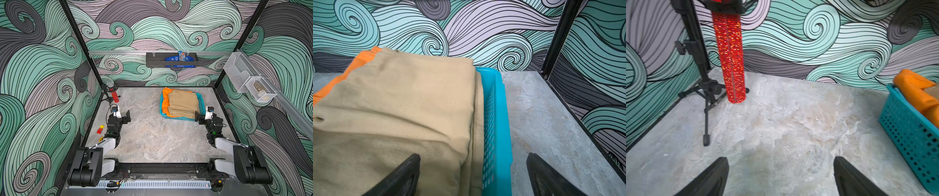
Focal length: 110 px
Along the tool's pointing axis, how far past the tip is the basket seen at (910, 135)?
About 0.126 meters

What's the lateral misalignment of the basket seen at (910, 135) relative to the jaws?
Right 0.299 meters

